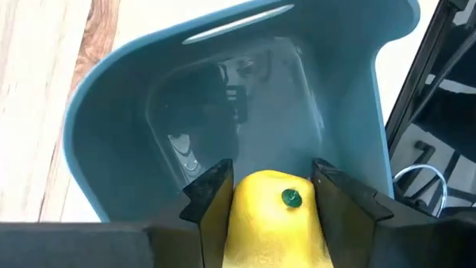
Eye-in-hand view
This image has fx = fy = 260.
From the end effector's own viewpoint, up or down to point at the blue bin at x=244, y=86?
Up
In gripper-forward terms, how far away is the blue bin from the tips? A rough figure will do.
About 3 inches
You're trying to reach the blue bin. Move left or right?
Left
